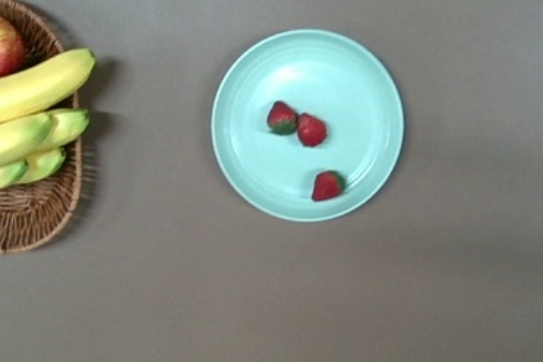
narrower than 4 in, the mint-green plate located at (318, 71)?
nope

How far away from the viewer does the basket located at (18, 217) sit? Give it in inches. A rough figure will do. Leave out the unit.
25

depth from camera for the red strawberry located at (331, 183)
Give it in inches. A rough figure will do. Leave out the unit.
23

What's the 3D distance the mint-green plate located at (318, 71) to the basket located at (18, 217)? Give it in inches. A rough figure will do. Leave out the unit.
15

